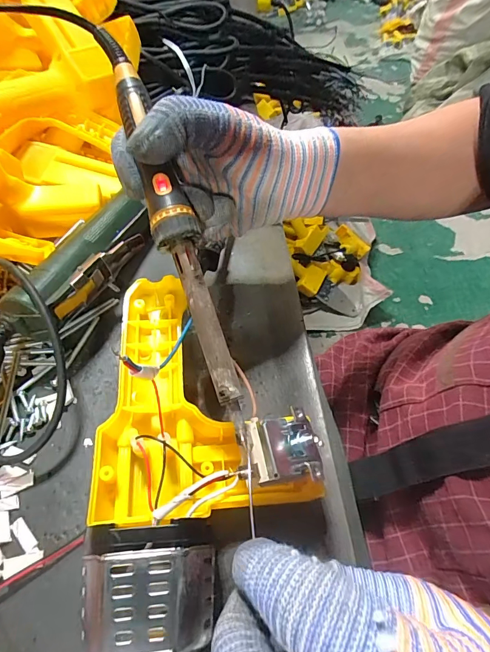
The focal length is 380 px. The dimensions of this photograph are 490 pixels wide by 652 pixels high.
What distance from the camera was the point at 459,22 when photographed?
2113mm

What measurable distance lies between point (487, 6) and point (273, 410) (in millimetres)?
2763

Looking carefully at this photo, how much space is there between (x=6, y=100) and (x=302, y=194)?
0.296 metres

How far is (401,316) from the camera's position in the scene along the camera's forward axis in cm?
127.0

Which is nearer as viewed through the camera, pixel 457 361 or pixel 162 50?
pixel 457 361

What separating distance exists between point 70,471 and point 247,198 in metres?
0.200

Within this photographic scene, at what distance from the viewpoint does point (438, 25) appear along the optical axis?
211.8 cm

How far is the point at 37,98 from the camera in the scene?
35.6 cm

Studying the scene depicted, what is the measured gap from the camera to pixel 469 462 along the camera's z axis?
260 millimetres

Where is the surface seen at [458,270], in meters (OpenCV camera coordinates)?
(0.750, -0.197, 1.407)

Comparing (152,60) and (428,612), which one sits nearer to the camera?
(428,612)

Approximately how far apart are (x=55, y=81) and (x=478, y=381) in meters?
0.455

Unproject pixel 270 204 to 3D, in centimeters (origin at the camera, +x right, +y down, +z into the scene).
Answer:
(1.5, -7.8, 24.6)

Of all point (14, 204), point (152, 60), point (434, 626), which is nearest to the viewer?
point (434, 626)

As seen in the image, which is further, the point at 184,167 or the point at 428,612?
the point at 184,167

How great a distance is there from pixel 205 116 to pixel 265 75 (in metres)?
0.413

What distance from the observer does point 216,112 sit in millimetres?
196

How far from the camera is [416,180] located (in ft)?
0.957

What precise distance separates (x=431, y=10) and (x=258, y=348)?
270.1 centimetres

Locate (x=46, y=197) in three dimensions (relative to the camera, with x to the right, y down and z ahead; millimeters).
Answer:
(-170, -111, 314)

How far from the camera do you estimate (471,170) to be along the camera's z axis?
298 mm

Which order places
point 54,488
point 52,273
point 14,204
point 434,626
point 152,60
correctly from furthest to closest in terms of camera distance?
point 152,60 > point 14,204 > point 52,273 > point 54,488 > point 434,626

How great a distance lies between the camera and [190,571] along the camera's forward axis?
0.157 meters
